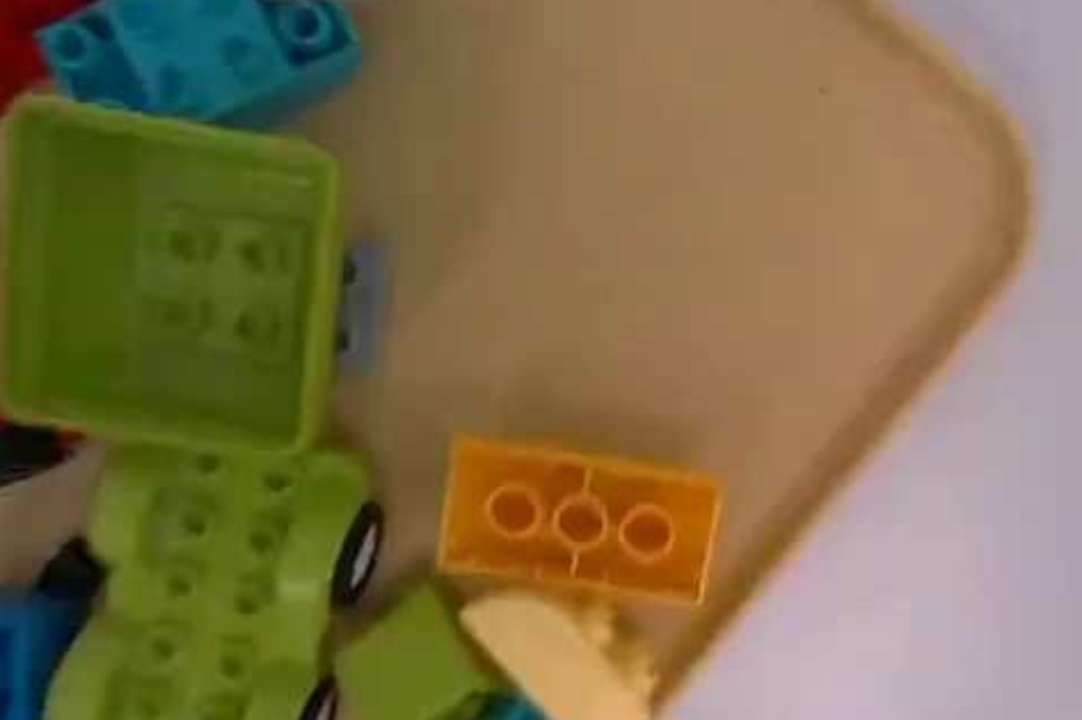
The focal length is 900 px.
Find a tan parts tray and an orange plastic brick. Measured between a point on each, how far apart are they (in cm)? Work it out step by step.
Tan parts tray: pixel (838, 37), depth ≈ 22.2 cm
Orange plastic brick: pixel (582, 522), depth ≈ 21.8 cm
Offset across the image ≈ 13.6 cm
Depth offset = 22.2 − 21.8 = 0.4 cm
Total distance = √(offset across the image² + depth offset²) = √(13.6² + 0.4²) = 13.6 cm
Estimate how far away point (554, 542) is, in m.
0.218
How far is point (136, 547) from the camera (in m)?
0.208
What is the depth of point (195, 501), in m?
0.207
